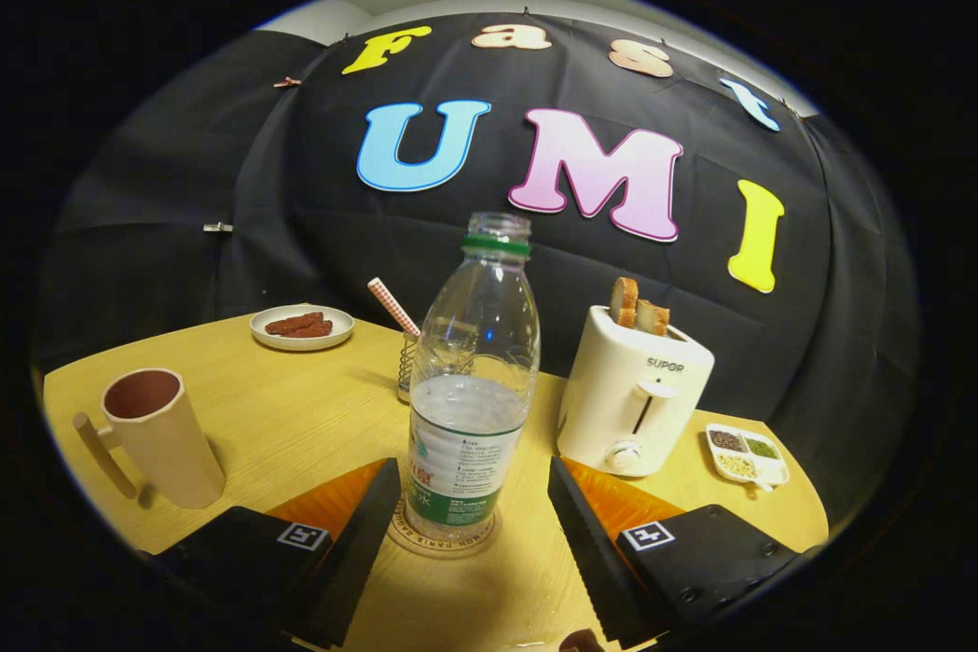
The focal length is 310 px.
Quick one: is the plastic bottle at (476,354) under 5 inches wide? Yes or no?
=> yes
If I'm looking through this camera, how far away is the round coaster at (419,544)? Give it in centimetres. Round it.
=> 15
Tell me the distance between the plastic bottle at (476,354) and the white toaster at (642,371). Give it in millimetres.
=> 180
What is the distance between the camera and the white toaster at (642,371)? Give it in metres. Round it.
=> 0.23
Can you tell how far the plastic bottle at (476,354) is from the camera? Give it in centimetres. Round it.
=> 12
